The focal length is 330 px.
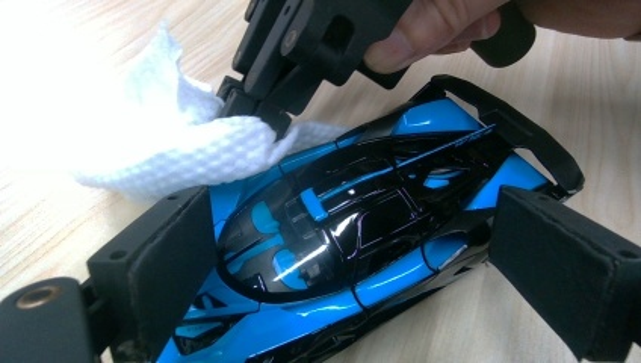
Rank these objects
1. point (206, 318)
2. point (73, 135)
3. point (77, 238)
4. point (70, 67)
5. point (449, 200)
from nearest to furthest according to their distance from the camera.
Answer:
point (206, 318) → point (449, 200) → point (77, 238) → point (73, 135) → point (70, 67)

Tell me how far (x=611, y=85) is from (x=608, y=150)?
60mm

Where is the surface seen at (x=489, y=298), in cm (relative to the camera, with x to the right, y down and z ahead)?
(5.9, 4.1, 11.4)

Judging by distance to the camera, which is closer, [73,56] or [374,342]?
[374,342]

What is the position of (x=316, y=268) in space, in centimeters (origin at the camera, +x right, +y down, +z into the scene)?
(-0.1, 2.4, 9.2)

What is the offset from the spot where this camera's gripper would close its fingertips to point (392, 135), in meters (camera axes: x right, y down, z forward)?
(0.017, -0.025, 0.008)

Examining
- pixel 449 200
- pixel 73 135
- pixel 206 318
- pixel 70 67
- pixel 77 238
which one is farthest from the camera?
pixel 70 67

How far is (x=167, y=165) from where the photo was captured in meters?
0.10

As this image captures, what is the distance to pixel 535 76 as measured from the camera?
0.20m

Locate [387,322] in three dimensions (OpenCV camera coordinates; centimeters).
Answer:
(2.2, 4.7, 10.9)

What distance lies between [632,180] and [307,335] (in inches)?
6.43

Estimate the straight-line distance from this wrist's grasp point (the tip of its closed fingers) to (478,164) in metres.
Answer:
0.05

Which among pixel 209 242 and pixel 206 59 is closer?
pixel 209 242

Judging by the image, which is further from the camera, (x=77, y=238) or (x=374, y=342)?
(x=77, y=238)

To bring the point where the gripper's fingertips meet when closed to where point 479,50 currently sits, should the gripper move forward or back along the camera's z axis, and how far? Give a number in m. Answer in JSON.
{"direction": "forward", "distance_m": 0.028}

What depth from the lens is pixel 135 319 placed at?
56mm

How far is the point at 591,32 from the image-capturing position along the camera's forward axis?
121 millimetres

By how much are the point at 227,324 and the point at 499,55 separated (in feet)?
0.49

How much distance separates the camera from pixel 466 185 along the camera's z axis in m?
0.11

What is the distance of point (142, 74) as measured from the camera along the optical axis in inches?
4.93

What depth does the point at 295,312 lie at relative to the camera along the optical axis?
88mm

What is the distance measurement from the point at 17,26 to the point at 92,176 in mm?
197

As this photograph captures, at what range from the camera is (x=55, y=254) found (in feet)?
0.40

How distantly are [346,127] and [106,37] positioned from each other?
7.43 inches

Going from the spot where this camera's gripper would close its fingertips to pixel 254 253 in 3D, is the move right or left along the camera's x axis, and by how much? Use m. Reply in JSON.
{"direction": "left", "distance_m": 0.029}

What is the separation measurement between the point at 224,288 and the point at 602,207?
155mm

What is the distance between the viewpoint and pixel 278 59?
9.9cm
